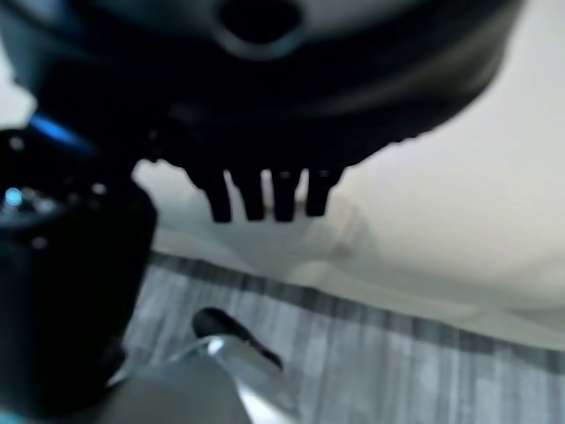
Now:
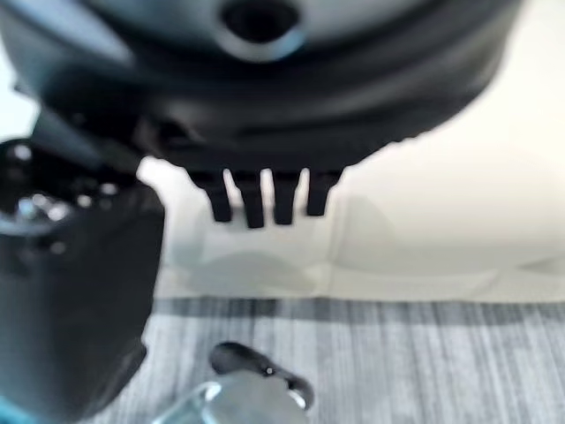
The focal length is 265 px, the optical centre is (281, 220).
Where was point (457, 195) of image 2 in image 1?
[478, 242]
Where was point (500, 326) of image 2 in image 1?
[471, 353]
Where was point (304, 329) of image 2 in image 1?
[288, 312]
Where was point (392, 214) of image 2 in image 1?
[410, 243]
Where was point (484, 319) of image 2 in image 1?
[458, 343]
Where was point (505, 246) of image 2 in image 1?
[506, 295]
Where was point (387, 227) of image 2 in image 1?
[402, 253]
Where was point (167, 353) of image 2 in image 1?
[155, 304]
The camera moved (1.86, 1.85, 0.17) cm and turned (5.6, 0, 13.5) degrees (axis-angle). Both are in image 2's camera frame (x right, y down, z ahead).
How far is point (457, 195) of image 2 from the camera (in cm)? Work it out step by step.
Match in image 1: (478, 242)
Lens distortion: small
Corrected for the turn = (478, 242) rotated by (-5.6, 0, -13.5) degrees = (482, 221)
Disparity in y = 221 - 195 = 26 px
Pixels from centre = 221 - 220 = 1 px
Depth = (focal length * move down - pixels from centre * move ahead) / disparity = (265 * 1.85 - 1 * 0.17) / 26 = (490.25 - 0.17) / 26 = 490.08 / 26 = 18.8 cm
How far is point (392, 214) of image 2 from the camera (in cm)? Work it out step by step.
Match in image 1: (410, 243)
Lens distortion: small
Corrected for the turn = (410, 243) rotated by (-5.6, 0, -13.5) degrees = (416, 238)
Disparity in x = 416 - 392 = 24 px
Pixels from centre = 416 - 281 = 135 px
Depth = (focal length * move right - pixels from centre * move ahead) / disparity = (265 * 1.86 - 135 * 0.17) / 24 = (492.9 - 22.95) / 24 = 469.95 / 24 = 19.6 cm
